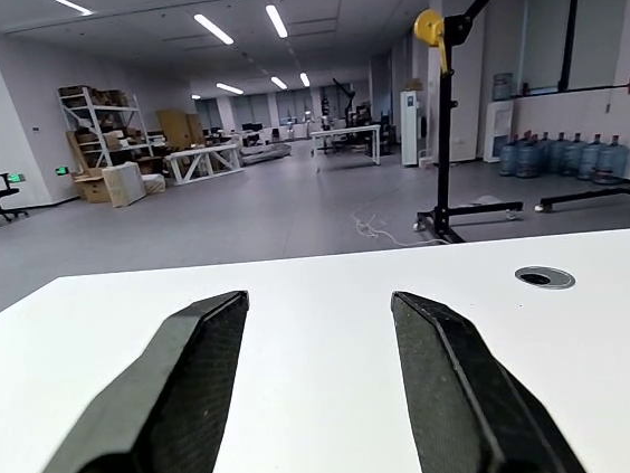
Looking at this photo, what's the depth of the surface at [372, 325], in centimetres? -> Roughly 32.5cm from the viewpoint.
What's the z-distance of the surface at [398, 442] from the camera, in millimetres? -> I'd say 201mm.
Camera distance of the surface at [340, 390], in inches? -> It's about 9.8in away.
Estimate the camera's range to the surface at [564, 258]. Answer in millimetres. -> Close to 411mm.
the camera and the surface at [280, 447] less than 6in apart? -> No.
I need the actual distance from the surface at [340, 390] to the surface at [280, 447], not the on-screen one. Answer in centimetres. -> 6.1cm
